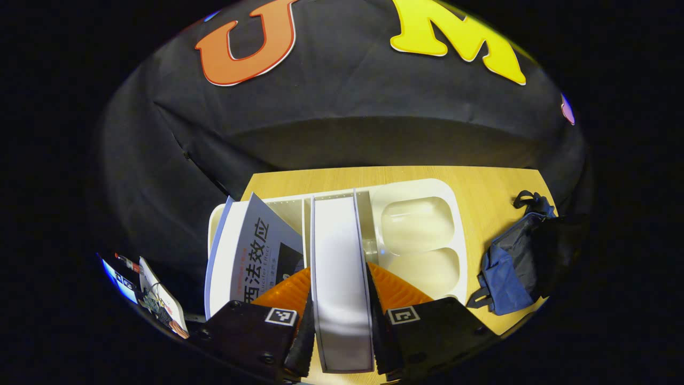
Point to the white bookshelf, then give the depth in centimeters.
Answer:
[411, 187], 18.5 centimeters

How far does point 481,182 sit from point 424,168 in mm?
192

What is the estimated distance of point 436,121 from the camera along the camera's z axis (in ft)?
0.968

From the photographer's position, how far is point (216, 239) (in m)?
0.115

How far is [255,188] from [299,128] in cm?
26.5

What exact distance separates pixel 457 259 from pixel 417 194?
0.325ft

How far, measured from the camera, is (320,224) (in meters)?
0.142

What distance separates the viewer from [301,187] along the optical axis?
456 mm

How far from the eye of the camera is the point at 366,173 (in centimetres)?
44.3

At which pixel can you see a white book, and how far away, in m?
[340,235], 0.134 m

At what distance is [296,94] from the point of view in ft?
0.959

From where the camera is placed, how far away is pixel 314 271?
112mm

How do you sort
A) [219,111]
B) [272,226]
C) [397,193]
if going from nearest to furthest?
[272,226]
[397,193]
[219,111]

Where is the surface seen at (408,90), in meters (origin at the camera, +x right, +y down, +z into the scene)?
(0.133, -0.234, 0.255)

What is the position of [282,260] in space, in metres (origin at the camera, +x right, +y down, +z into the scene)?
(-0.064, 0.082, 0.166)

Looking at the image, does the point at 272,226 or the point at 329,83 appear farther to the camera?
the point at 329,83

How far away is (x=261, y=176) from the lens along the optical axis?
1.717 ft

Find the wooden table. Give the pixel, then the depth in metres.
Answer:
(481, 182), 0.368 metres

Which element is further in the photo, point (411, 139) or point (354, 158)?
point (354, 158)

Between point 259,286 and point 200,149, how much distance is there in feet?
1.999
